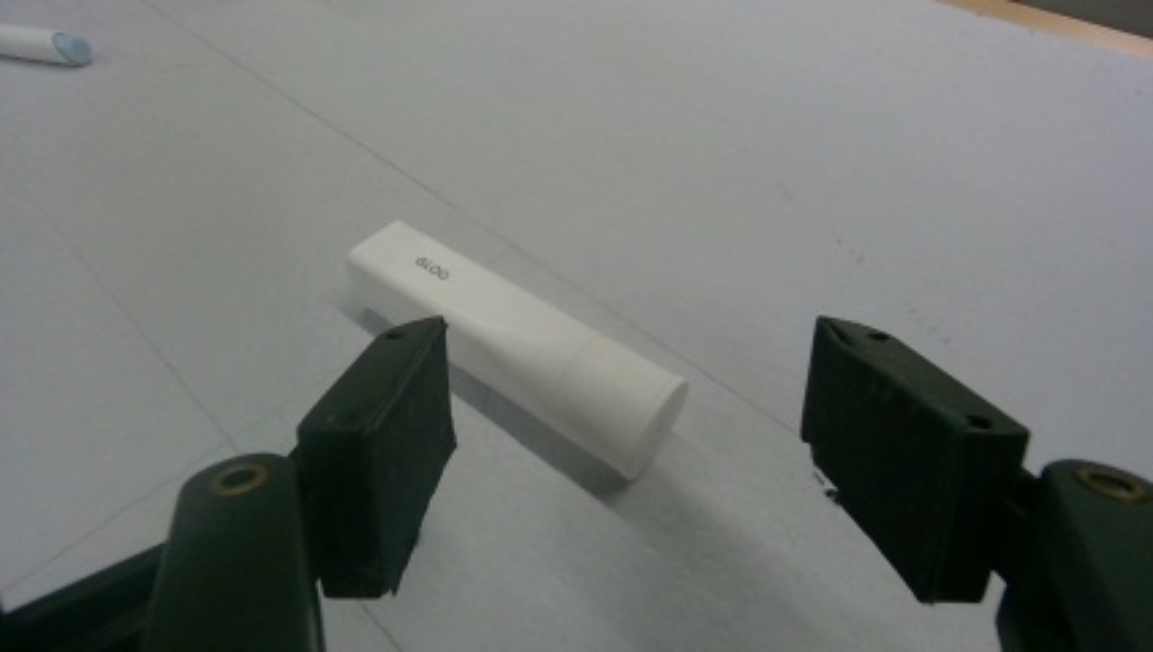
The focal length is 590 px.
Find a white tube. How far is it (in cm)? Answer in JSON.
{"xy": [594, 389], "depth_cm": 12.4}
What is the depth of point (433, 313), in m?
0.142
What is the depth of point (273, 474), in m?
0.064
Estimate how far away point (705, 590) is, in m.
0.120
